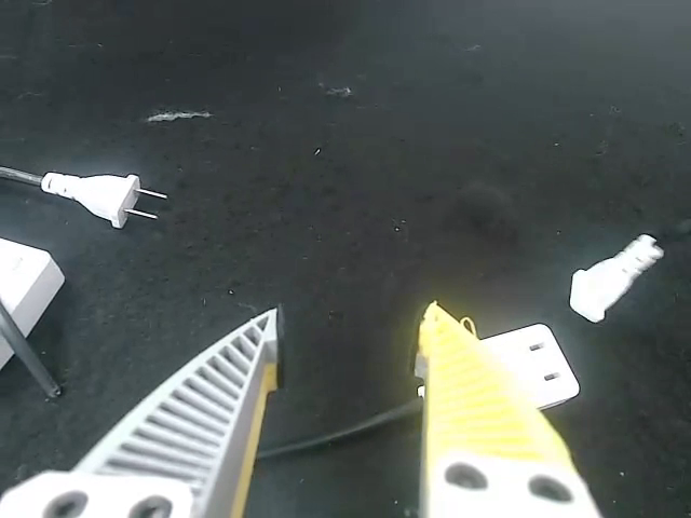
Operator: how far the point at [626, 369] from the outlet socket at [539, 362]
Robot: 56 millimeters
Operator: Checking: how far is the outlet socket at [539, 362] from my camera right now?
Robot: 186 millimeters
Operator: I'm trying to tell which is farther from the camera, the point at [180, 454] or the point at [349, 498].
Robot: the point at [349, 498]
Operator: What's the spatial distance between the point at [71, 182] and the point at [228, 258]?
Robot: 77 millimeters
Operator: Say the depth of the point at [512, 351].
Robot: 188 millimeters
Operator: More than 100 millimeters between the camera and the point at [71, 182]?
Robot: yes
